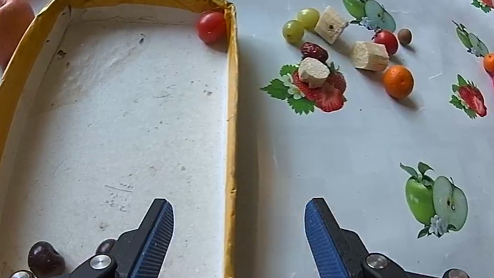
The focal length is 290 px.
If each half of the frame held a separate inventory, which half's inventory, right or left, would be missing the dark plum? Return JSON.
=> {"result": "right"}
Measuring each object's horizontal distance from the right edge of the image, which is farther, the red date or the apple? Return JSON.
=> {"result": "the apple"}
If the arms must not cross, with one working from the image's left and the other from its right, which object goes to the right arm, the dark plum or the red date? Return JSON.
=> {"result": "the red date"}
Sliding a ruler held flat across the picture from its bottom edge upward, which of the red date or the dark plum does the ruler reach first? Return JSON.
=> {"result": "the dark plum"}
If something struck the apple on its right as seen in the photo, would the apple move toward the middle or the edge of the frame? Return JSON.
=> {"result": "the edge"}
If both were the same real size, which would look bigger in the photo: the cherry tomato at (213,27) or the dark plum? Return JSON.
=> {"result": "the dark plum"}
